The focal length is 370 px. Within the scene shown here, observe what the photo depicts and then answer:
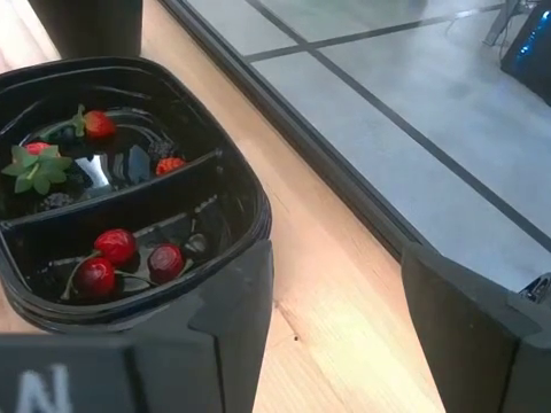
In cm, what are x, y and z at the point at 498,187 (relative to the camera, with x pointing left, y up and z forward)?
(-103.2, 8.7, 165.5)

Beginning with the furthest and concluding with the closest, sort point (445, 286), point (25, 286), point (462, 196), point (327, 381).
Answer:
point (462, 196) > point (327, 381) > point (25, 286) > point (445, 286)

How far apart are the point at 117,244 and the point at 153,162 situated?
0.092 meters

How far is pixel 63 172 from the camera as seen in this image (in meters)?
0.275

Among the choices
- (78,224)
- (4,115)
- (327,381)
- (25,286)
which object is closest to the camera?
(25,286)

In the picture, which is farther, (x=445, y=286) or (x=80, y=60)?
(x=80, y=60)

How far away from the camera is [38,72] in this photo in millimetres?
302

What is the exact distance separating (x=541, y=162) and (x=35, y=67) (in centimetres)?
216.2

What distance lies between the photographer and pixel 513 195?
163.1 centimetres

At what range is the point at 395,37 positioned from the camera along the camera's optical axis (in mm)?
2516

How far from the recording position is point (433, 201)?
1.555 m

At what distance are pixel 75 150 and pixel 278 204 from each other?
0.172 meters

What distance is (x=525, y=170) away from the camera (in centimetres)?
175.5

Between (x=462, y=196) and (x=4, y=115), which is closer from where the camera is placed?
(x=4, y=115)

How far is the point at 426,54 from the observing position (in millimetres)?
2411

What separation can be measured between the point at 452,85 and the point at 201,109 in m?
2.313

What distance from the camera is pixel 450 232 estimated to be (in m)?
1.453

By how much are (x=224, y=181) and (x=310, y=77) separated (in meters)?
1.926

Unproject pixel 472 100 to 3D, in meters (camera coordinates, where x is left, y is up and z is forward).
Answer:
(-1.156, 0.623, 2.111)

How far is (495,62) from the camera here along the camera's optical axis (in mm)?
2459

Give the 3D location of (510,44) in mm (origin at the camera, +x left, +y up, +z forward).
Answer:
(-1694, 1171, 2568)

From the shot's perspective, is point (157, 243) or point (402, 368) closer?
point (402, 368)

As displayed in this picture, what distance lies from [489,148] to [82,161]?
6.545ft
